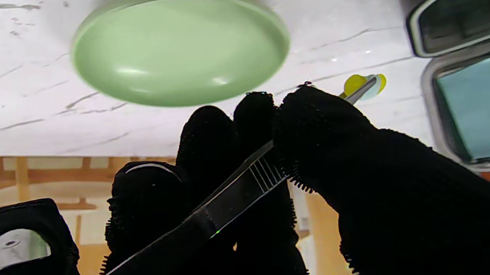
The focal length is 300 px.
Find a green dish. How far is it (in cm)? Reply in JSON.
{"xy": [179, 44], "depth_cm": 14.7}
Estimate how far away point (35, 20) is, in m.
0.131
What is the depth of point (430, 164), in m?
0.061
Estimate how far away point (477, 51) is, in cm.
15.2
